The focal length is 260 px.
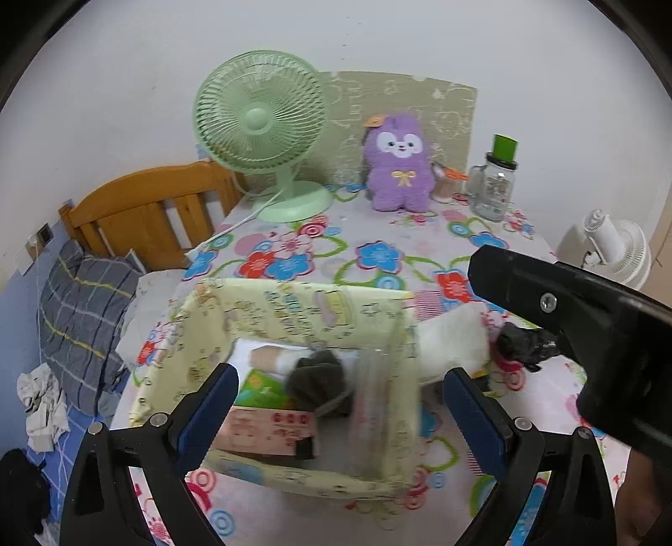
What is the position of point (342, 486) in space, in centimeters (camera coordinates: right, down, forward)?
(0.2, 10.1, 10.8)

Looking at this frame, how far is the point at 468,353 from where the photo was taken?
0.205m

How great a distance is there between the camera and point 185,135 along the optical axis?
48.9 cm

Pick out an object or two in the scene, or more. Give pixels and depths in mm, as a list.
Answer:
- yellow fabric bin (294,311): 230 mm
- green packet (263,389): 213 mm
- pink card (269,431): 183 mm
- dark grey sock (319,382): 193 mm

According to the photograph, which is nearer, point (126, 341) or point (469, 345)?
point (469, 345)

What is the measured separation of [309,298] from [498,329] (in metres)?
0.245

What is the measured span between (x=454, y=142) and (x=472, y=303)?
41.8cm

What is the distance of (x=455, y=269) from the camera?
14.52 inches

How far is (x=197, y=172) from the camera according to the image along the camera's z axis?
54.3cm

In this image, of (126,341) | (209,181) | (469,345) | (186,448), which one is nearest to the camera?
(186,448)

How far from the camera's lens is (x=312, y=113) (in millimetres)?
319

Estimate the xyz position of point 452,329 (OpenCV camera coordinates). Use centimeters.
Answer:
(11.1, 3.5, 23.3)

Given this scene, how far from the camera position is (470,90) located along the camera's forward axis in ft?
1.275

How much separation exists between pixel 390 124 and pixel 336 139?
5.27 inches

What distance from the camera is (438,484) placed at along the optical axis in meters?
0.173

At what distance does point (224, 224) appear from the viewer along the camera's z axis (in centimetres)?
48.9

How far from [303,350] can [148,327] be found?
0.360 metres

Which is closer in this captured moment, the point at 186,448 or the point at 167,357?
the point at 186,448
